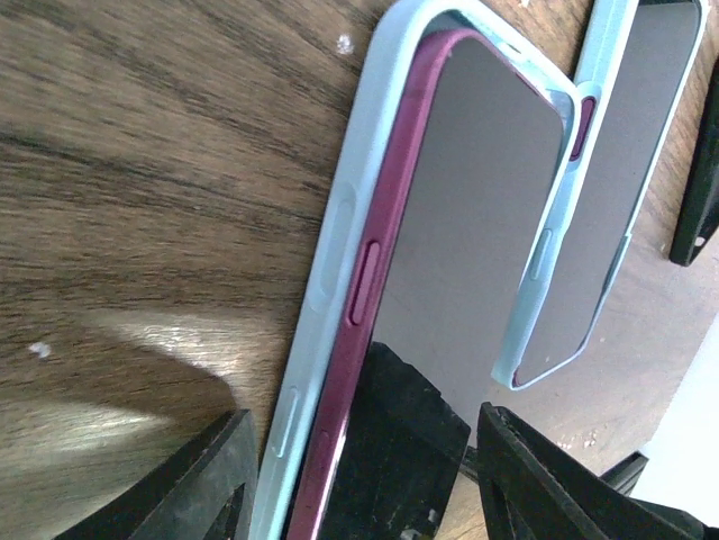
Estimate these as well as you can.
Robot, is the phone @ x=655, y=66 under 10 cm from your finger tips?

No

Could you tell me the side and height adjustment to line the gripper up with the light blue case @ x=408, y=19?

0.8 cm right, then 8.0 cm up

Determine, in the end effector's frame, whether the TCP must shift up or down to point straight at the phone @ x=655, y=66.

Up

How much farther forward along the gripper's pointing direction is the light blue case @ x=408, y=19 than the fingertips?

2.2 cm

